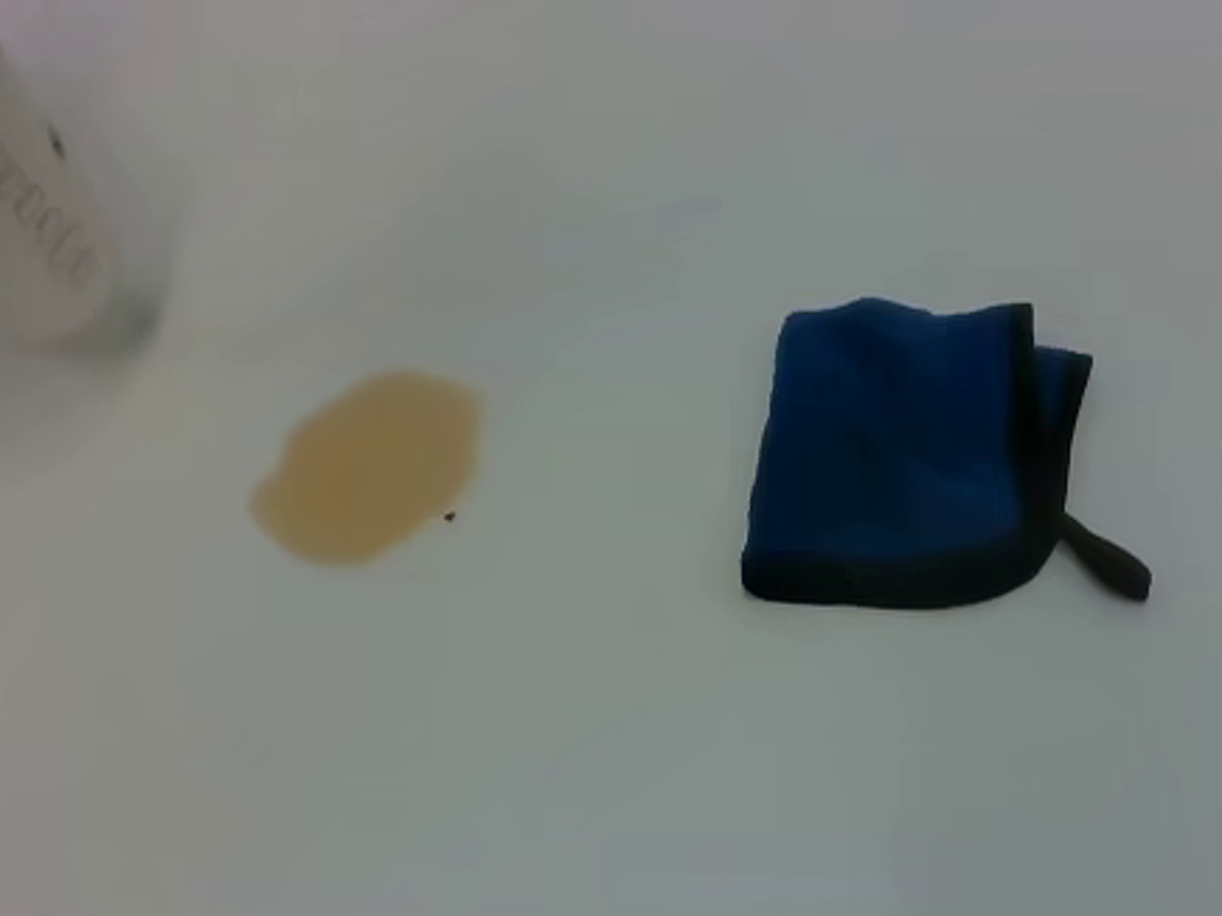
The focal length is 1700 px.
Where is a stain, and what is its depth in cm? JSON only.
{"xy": [380, 462], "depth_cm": 62.3}
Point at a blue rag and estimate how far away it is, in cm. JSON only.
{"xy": [920, 428], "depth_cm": 59.6}
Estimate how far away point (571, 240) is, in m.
0.679
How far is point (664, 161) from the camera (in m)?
0.700
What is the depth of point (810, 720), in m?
0.550
